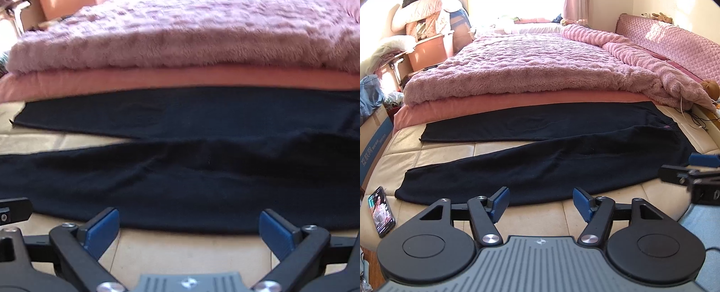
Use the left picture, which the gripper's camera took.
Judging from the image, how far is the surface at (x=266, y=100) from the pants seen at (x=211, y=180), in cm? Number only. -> 23.6
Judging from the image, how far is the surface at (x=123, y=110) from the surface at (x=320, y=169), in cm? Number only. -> 40.7
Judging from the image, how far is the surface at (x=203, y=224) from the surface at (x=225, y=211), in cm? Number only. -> 3.7
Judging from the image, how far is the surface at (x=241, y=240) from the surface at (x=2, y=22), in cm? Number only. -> 214.9
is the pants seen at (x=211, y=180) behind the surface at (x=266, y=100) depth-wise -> No
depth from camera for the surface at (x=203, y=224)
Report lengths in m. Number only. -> 0.342
